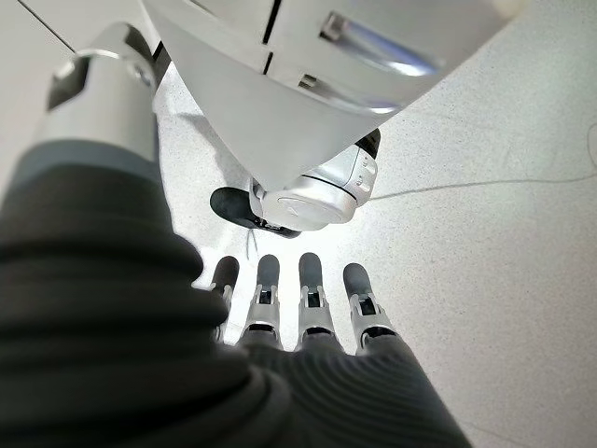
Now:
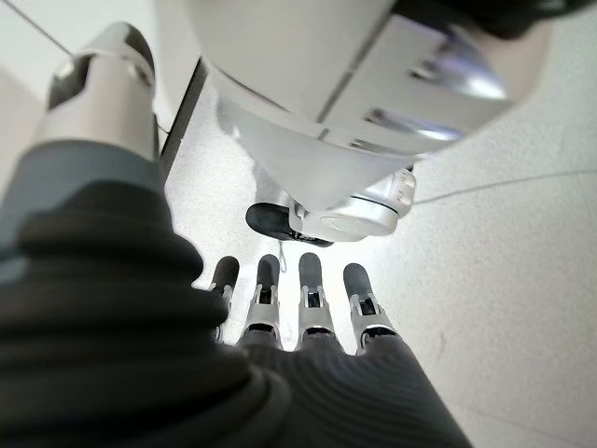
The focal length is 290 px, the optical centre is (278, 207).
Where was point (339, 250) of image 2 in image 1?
[304, 242]
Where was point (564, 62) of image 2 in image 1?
[529, 77]
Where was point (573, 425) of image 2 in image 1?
[509, 423]
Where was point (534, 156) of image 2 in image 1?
[494, 164]
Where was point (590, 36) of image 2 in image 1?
[555, 55]
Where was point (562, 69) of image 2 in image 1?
[526, 84]
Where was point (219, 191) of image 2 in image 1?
[183, 171]
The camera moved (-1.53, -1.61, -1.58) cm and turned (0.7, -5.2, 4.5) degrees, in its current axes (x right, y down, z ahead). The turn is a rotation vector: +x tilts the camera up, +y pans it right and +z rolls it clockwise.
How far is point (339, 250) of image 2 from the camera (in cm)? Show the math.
In image 1: (304, 242)
Lens distortion: small
Corrected for the turn = (304, 242) rotated by (-0.7, 5.2, -4.5) degrees = (334, 243)
Disparity in y = 243 - 250 = -7 px, too small to triangulate
Depth: about 59.4 cm
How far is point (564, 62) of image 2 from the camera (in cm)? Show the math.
In image 1: (529, 77)
Lens distortion: too large to triangulate
Depth: about 60.4 cm
